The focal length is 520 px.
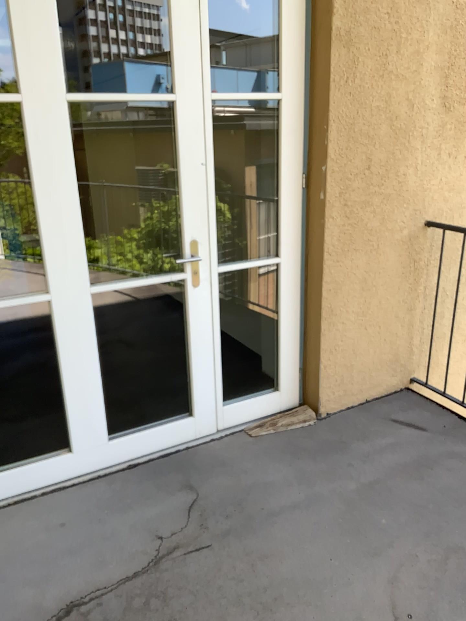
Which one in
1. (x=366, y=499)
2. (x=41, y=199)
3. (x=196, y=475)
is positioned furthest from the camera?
(x=196, y=475)

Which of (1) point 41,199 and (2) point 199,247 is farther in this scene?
(2) point 199,247

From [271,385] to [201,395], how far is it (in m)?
0.47

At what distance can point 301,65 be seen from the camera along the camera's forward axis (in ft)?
7.84

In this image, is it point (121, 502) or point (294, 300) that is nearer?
point (121, 502)

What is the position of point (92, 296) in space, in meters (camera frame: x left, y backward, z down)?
(0.63, -2.33, -0.03)

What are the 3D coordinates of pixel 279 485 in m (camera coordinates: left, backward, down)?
(-0.22, -2.37, 0.83)

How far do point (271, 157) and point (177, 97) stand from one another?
0.58 m

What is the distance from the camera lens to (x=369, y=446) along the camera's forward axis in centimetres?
263

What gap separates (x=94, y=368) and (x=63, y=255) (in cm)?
55

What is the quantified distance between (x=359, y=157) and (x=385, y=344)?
111cm

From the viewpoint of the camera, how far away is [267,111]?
2.46m

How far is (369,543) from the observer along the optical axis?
2.03 m

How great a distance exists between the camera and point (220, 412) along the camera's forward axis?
2809 millimetres

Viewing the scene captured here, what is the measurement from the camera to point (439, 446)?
8.55 feet

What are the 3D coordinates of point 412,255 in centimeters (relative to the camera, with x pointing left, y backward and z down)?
(-103, -296, -28)

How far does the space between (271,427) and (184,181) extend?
55.3 inches

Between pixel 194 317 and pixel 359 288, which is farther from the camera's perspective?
pixel 359 288

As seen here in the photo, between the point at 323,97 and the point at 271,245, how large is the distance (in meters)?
0.76

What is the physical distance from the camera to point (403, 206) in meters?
2.81

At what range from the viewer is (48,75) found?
1.97m

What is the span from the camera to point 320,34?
2.34 m

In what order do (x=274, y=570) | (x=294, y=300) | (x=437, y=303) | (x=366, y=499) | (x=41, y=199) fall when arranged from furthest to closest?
1. (x=437, y=303)
2. (x=294, y=300)
3. (x=366, y=499)
4. (x=41, y=199)
5. (x=274, y=570)
